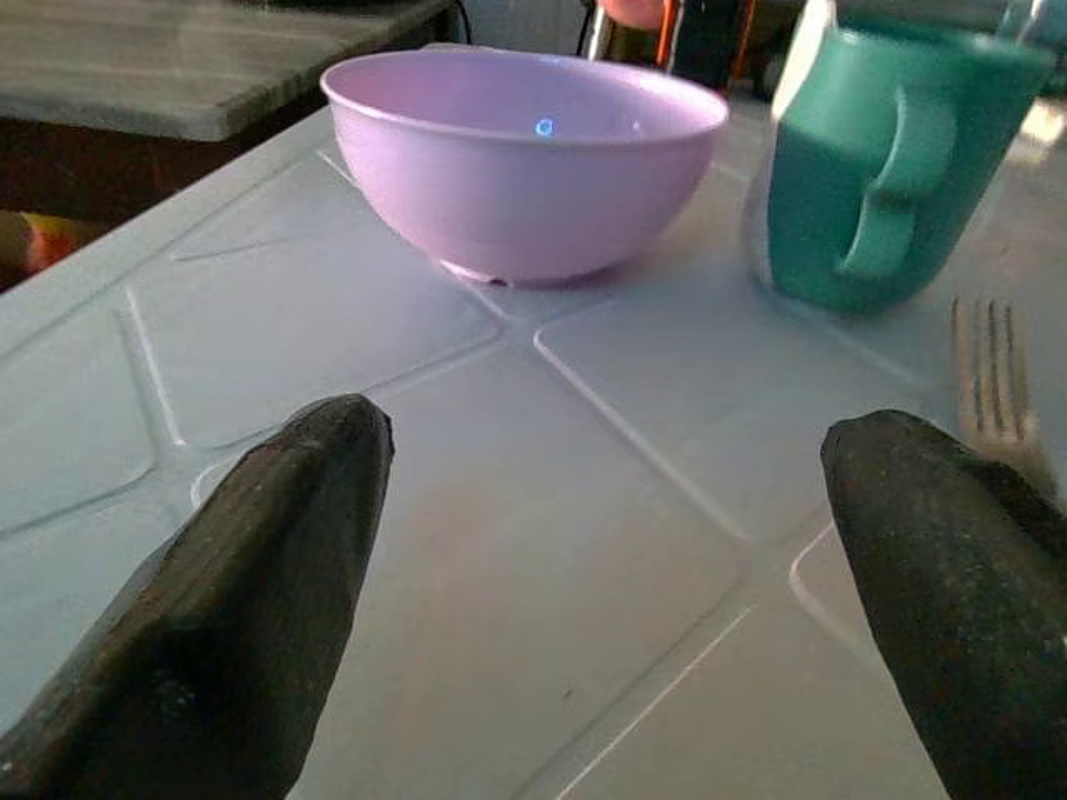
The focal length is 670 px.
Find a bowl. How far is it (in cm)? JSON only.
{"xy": [527, 167], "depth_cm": 19.4}
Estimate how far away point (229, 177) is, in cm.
32.0
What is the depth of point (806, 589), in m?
0.14
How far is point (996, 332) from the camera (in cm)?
25.0
